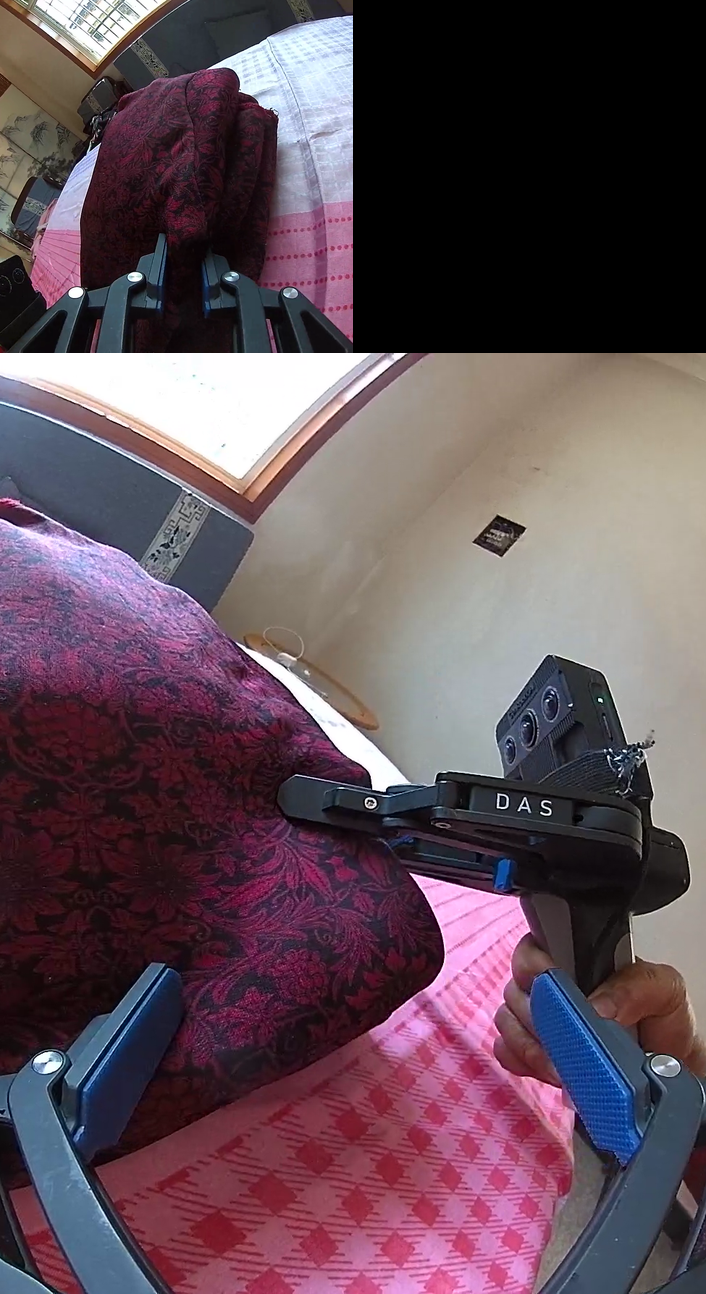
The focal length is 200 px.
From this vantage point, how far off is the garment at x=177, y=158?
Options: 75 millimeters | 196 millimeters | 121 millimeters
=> 121 millimeters
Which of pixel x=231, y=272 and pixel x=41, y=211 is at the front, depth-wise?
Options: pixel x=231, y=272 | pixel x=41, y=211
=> pixel x=231, y=272
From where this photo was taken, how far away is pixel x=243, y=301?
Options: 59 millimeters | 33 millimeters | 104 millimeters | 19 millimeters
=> 59 millimeters
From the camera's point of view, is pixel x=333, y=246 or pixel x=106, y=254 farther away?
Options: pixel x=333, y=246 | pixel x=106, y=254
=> pixel x=106, y=254
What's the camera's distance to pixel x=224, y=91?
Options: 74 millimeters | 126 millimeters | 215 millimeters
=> 126 millimeters
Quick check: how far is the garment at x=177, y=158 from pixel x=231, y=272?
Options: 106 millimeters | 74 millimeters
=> 74 millimeters
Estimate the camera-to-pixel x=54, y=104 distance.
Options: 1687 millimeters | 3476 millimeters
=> 1687 millimeters
